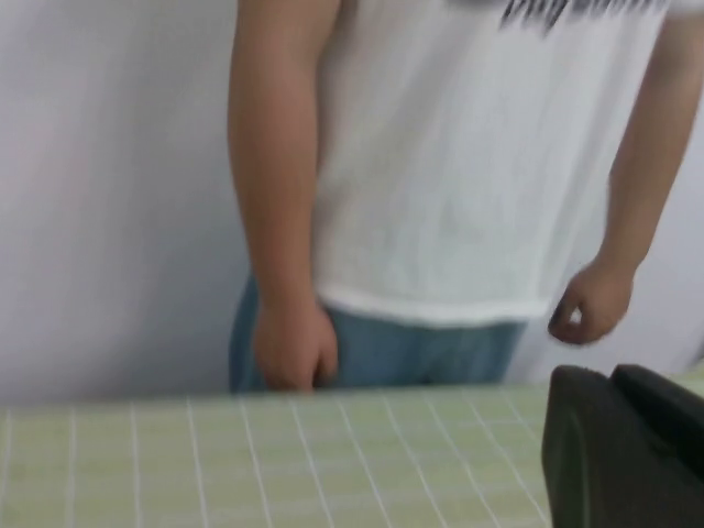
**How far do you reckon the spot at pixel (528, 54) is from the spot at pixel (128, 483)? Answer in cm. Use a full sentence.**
The distance separating the spot at pixel (528, 54) and the spot at pixel (128, 483) is roughly 49.0 cm.

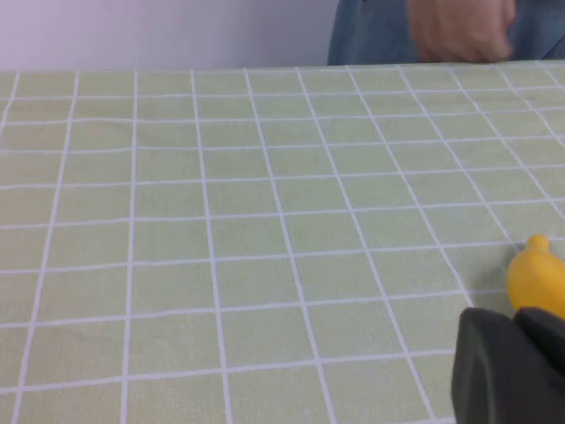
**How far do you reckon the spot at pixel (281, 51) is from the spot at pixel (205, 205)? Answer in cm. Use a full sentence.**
The distance separating the spot at pixel (281, 51) and the spot at pixel (205, 205) is roughly 47.6 cm.

